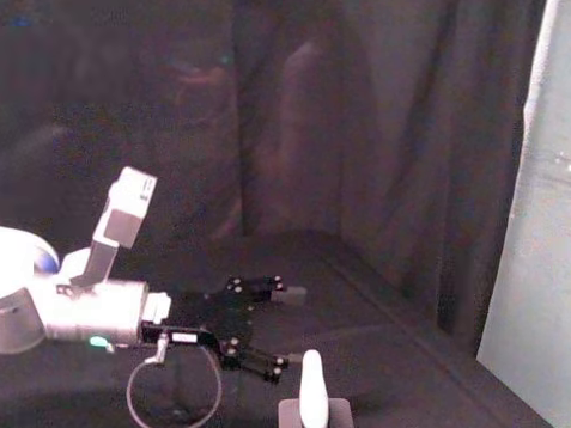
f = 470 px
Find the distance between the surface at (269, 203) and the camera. Around 91.5cm.
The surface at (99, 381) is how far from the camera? About 50.7cm.
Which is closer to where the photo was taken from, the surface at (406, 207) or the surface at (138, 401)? It looks like the surface at (138, 401) is nearer.
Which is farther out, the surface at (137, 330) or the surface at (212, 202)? The surface at (212, 202), by depth.
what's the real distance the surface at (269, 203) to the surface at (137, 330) Somewhere around 53.1cm.
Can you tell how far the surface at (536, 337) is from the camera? Depth: 85.0cm.
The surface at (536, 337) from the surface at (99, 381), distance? Roughly 74.9cm in a straight line.
